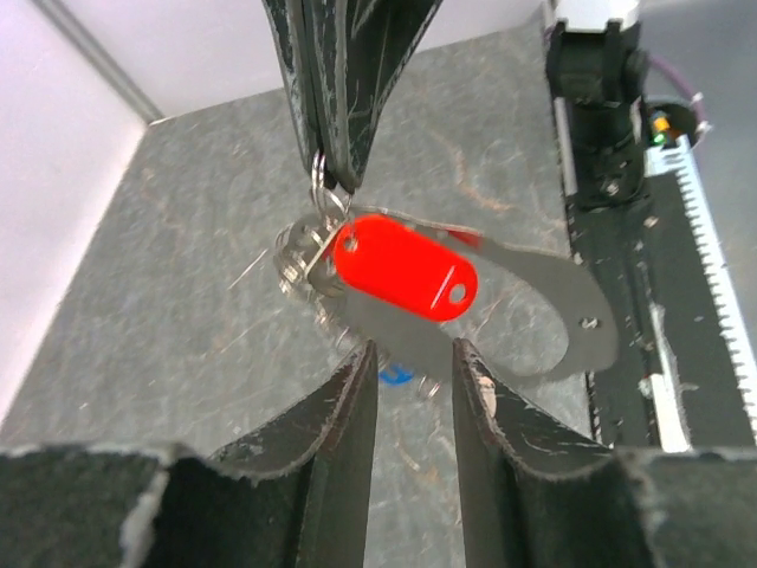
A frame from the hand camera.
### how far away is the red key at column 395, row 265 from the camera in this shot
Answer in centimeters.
14.7 cm.

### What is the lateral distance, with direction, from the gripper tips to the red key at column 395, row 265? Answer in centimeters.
0.5 cm left.

